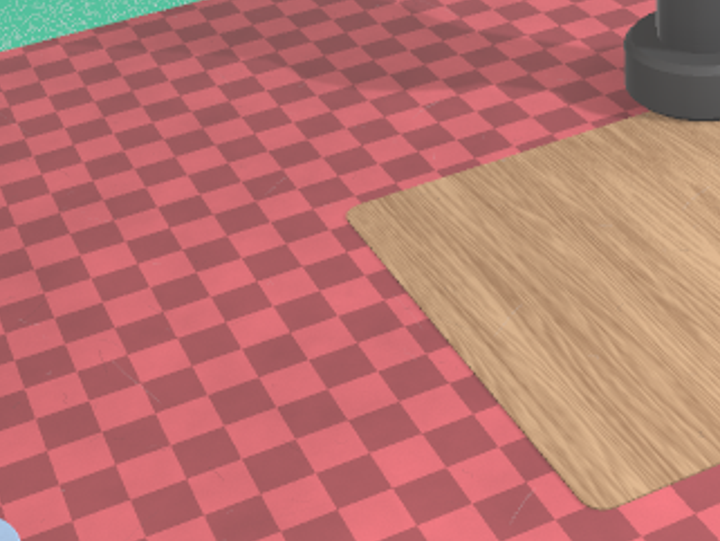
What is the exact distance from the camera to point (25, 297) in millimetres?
749

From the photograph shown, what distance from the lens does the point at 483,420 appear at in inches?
24.81

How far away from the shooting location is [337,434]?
0.634 meters

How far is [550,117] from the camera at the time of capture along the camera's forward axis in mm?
841

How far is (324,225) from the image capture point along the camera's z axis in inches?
30.42

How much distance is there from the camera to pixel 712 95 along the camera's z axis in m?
0.801

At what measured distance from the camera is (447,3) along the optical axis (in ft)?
3.237
